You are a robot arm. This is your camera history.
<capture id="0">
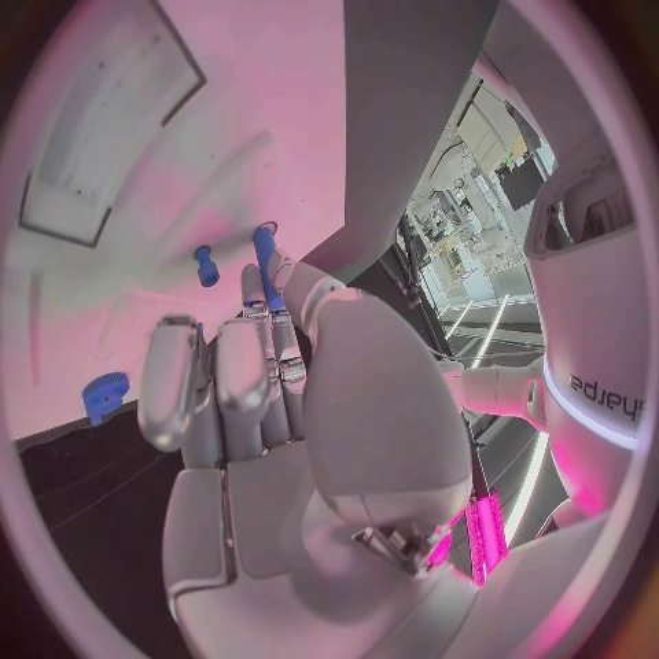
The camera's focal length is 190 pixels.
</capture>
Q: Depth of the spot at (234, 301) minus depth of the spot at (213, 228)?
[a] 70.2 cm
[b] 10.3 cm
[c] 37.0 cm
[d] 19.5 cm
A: [b] 10.3 cm
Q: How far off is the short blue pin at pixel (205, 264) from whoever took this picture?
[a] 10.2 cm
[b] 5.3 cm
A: [a] 10.2 cm
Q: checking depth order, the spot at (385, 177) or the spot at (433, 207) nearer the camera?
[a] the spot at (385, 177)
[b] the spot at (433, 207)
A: [a] the spot at (385, 177)
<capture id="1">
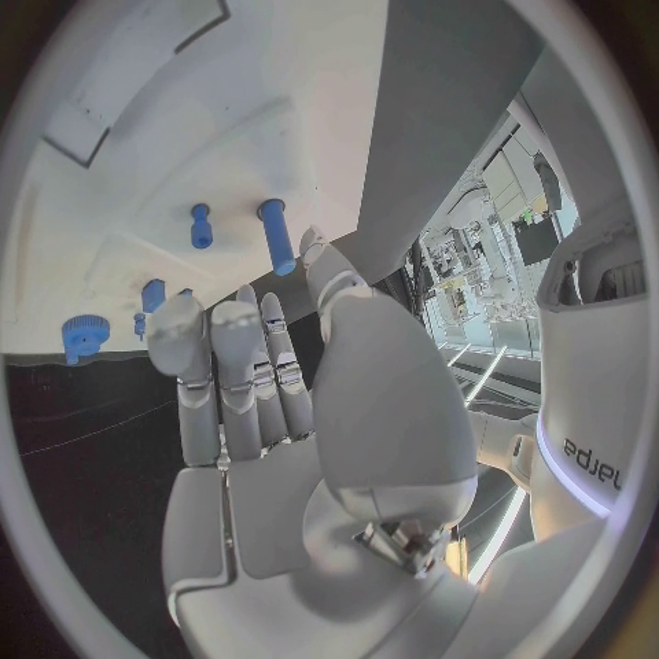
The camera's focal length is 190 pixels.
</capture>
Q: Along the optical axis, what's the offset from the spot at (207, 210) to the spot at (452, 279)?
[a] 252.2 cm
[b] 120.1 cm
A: [a] 252.2 cm
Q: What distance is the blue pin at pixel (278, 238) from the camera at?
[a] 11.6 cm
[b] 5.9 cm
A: [a] 11.6 cm
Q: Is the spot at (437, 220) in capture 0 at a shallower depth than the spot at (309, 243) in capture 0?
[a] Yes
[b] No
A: [b] No
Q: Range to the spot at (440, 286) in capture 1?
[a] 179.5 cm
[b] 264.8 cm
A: [b] 264.8 cm
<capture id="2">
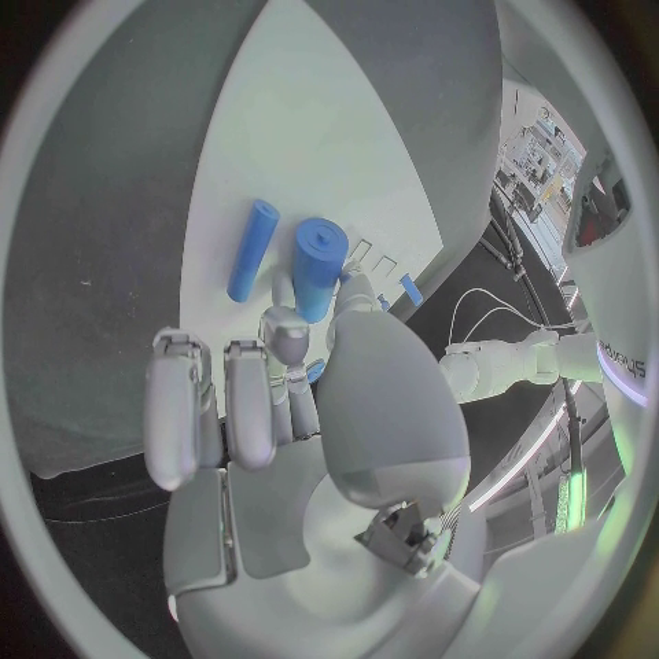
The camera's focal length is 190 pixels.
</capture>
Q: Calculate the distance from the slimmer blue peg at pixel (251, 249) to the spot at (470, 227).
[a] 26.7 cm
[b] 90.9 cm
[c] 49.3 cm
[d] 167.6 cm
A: [c] 49.3 cm
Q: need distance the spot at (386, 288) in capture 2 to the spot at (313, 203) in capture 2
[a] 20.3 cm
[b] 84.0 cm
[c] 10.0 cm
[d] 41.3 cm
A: [a] 20.3 cm
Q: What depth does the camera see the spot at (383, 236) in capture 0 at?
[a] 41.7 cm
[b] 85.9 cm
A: [a] 41.7 cm
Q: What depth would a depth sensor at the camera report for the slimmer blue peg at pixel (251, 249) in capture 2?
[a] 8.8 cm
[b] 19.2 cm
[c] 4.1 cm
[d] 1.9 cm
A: [a] 8.8 cm
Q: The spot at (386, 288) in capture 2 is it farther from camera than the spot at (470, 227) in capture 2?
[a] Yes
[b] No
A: [b] No
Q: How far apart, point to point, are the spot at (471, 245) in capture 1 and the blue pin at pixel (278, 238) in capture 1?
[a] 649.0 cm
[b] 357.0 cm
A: [b] 357.0 cm
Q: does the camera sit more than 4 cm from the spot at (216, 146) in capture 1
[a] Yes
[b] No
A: [a] Yes
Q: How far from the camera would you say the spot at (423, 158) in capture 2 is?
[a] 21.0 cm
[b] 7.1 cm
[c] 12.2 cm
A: [c] 12.2 cm
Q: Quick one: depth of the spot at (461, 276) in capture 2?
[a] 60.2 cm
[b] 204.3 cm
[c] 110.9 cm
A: [a] 60.2 cm
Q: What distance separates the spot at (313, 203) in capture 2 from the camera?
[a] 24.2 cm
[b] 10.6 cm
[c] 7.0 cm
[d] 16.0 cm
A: [b] 10.6 cm
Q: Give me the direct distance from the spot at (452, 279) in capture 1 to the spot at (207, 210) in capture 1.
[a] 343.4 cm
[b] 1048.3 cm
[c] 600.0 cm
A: [a] 343.4 cm
